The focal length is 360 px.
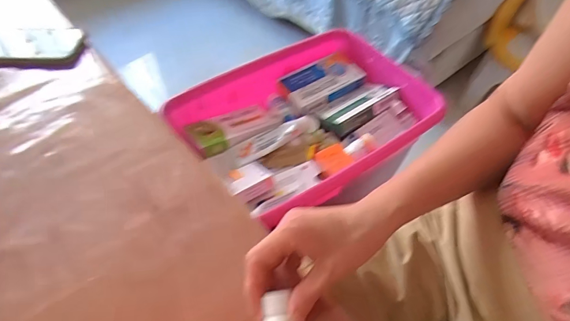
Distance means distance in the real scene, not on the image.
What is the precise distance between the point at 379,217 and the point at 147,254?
225 millimetres

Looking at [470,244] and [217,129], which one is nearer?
[470,244]

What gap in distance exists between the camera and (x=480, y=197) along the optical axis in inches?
14.33

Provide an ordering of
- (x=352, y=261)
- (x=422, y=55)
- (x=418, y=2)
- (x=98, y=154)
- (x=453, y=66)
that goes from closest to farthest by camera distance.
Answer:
(x=352, y=261), (x=98, y=154), (x=418, y=2), (x=422, y=55), (x=453, y=66)

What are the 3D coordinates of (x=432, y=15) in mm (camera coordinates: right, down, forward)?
(319, -312, 776)

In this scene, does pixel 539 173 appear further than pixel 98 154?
No

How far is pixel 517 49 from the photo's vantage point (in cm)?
97.5

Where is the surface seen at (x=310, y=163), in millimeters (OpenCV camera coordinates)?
(39, 4, 548)

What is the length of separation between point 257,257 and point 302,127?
1.052 feet

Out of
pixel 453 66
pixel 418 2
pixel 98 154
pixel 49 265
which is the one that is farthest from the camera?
pixel 453 66

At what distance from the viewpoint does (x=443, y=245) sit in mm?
390

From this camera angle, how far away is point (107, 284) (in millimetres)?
333

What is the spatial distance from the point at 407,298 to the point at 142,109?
39.1 centimetres

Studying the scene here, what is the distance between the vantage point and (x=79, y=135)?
0.443 meters

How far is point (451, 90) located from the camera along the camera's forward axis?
1030mm

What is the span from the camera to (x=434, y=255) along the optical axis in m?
0.392

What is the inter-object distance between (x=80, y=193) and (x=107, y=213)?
0.047 m

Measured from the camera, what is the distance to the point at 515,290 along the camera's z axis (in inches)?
12.08

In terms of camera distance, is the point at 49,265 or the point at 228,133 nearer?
the point at 49,265

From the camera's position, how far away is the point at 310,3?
101.1 centimetres

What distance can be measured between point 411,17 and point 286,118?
0.429 m

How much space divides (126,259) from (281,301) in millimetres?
166

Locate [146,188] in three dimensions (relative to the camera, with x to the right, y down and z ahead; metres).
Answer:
(-0.156, 0.032, 0.405)
